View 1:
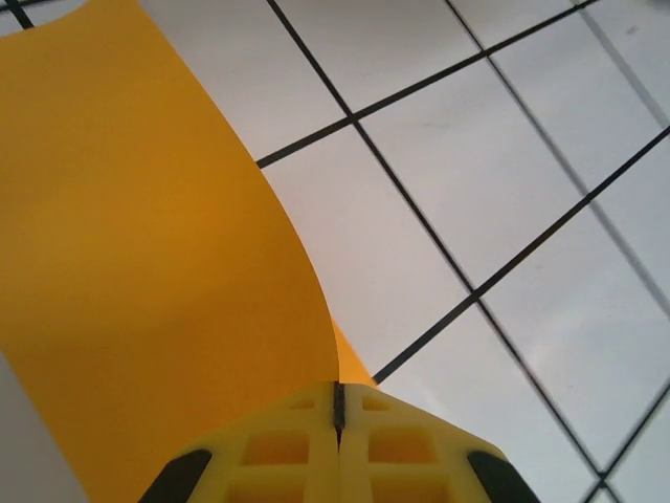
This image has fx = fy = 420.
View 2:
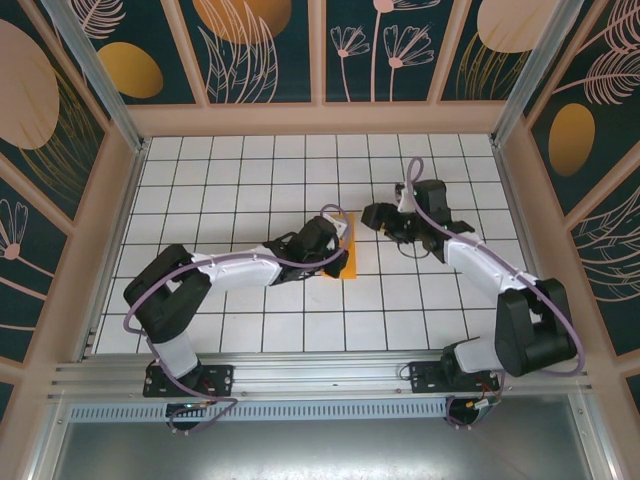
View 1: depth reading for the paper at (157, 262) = 15.0 cm
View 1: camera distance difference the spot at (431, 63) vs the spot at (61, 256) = 7.9 cm
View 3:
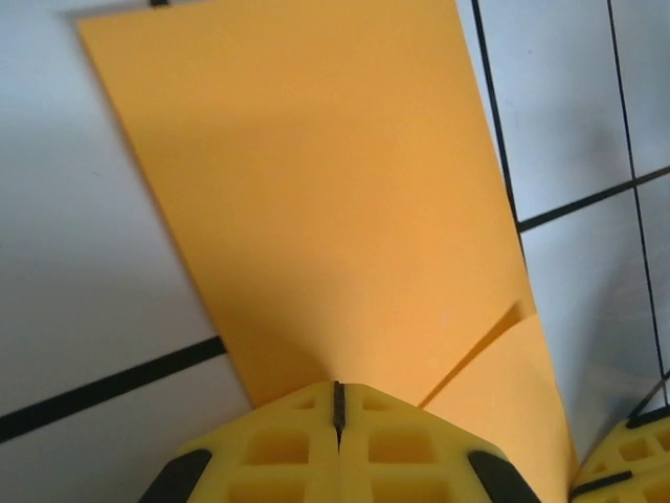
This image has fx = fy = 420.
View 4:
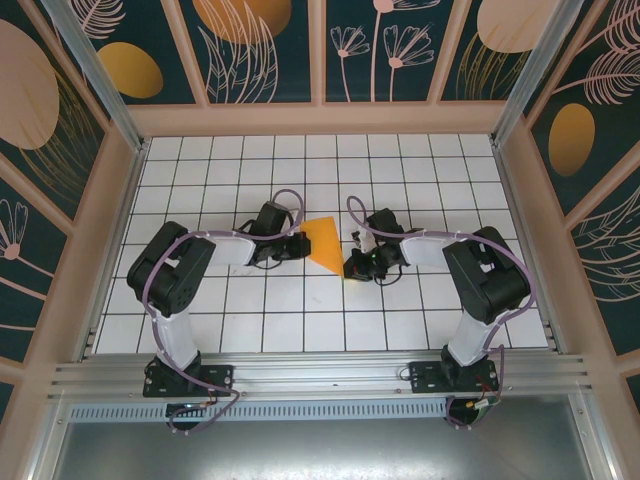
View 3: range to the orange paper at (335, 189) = 9.9 cm
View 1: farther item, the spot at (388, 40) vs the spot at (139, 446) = the spot at (388, 40)
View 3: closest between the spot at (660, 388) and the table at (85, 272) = the table at (85, 272)
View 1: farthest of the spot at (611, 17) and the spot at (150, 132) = the spot at (611, 17)
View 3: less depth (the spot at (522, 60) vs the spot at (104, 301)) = the spot at (104, 301)
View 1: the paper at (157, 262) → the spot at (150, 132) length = 5.2 cm
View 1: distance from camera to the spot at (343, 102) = 19.5 cm
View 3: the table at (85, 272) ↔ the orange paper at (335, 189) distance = 5.5 cm
